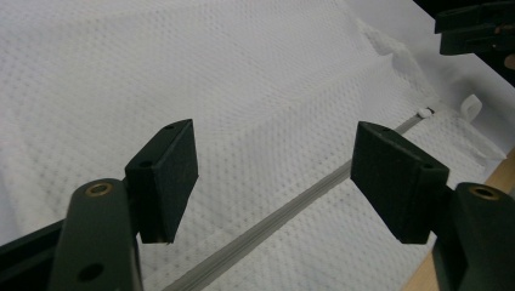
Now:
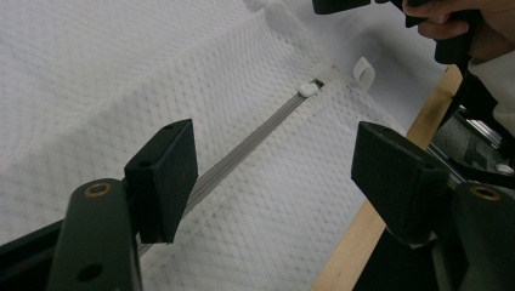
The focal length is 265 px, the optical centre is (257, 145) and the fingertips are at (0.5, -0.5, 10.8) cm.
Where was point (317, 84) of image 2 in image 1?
[430, 110]
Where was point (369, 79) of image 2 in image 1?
[475, 112]
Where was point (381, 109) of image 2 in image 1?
[483, 136]
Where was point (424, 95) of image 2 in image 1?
out of view
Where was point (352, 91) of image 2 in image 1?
[458, 120]
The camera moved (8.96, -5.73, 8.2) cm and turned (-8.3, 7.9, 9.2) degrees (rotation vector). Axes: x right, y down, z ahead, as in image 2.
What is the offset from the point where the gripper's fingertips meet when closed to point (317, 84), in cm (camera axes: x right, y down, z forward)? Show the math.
Match in image 1: (430, 110)
Lens distortion: small
With the camera's turn undone = (430, 110) rotated by (8.3, -7.9, -9.2) degrees = (377, 50)
Parallax in x = 377 - 317 = 60 px
Pixels from centre = 377 - 257 = 120 px
Depth = (focal length * move right - pixels from centre * move ahead) / parallax = (265 * 8.96 - 120 * 8.2) / 60 = (2374.4 - 984) / 60 = 1390.4 / 60 = 23.2 cm
Right of the camera = (x - centre x) * depth / focal length = (317 - 257) * 23.2 / 265 = 5.3 cm
Down from the camera = (y - centre y) * depth / focal length = (84 - 145) * 23.2 / 265 = -5.3 cm
From the fingertips = (right, down, depth) - fingertips = (5.3, -5.3, 23.2) - (0.5, -0.5, 10.8) = (4.8, -4.8, 12.4) cm
Is that point where the fingertips would close? no
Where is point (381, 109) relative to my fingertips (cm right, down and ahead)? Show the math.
Match in image 1: (483, 136)
Lens distortion: small
With the camera's turn undone = (483, 136) rotated by (8.3, -7.9, -9.2) degrees = (424, 69)
Parallax in x = 424 - 381 = 43 px
Pixels from centre = 424 - 257 = 167 px
Depth = (focal length * move right - pixels from centre * move ahead) / parallax = (265 * 8.96 - 167 * 8.2) / 43 = (2374.4 - 1369.4) / 43 = 1005 / 43 = 23.4 cm
Right of the camera = (x - centre x) * depth / focal length = (381 - 257) * 23.4 / 265 = 10.9 cm
Down from the camera = (y - centre y) * depth / focal length = (109 - 145) * 23.4 / 265 = -3.2 cm
From the fingertips = (right, down, depth) - fingertips = (10.9, -3.2, 23.4) - (0.5, -0.5, 10.8) = (10.4, -2.7, 12.6) cm
Is that point where the fingertips would close? no
